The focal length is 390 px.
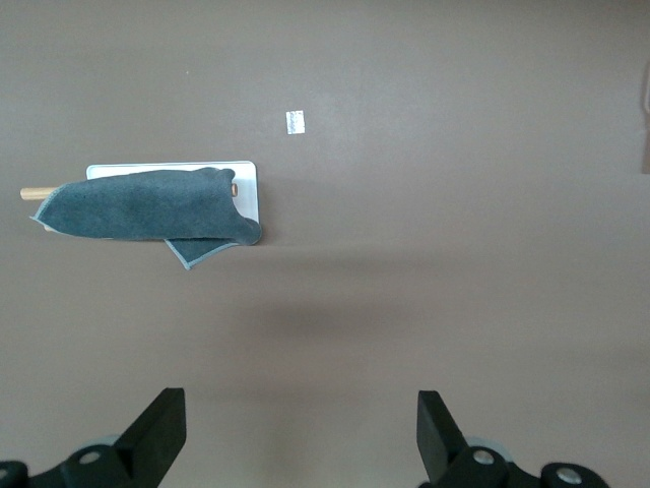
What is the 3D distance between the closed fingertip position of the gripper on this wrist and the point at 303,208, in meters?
0.422

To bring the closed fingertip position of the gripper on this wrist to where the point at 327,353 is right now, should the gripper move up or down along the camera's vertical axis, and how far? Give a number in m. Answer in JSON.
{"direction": "down", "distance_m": 0.100}

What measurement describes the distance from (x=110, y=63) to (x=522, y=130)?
1.891 feet

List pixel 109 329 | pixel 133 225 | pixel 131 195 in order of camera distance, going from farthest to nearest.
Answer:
pixel 109 329, pixel 133 225, pixel 131 195

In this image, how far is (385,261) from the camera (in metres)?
0.583

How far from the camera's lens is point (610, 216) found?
0.569 m

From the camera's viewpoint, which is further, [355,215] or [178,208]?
[355,215]

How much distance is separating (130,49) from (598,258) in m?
0.731

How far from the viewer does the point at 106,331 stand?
1.985ft

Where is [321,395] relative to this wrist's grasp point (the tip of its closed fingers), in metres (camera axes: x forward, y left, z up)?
(0.460, 0.000, -0.172)

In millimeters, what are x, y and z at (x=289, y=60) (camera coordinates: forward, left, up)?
(531, 52, 254)

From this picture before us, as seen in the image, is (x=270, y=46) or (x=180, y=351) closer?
(x=270, y=46)

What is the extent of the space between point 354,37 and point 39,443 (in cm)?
80.0

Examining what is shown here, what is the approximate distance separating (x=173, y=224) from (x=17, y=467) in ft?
1.265

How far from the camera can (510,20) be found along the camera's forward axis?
20.46 inches

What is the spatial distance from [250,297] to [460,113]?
0.401 metres

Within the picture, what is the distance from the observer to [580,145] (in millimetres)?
550

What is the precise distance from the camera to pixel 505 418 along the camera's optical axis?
631 mm

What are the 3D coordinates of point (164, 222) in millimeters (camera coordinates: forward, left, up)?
(458, 192, 31)

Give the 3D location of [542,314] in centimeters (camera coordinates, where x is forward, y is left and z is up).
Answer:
(59.8, -32.8, -10.1)

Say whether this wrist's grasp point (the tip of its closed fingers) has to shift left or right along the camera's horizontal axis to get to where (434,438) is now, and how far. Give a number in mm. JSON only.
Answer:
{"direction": "right", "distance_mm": 44}

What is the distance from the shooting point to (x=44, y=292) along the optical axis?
0.593m

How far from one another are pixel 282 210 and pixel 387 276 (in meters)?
0.181

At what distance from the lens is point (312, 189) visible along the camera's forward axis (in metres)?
0.563

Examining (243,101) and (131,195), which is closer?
(131,195)

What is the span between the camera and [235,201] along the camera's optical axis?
0.562 metres

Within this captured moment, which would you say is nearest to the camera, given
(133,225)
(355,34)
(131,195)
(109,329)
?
(131,195)
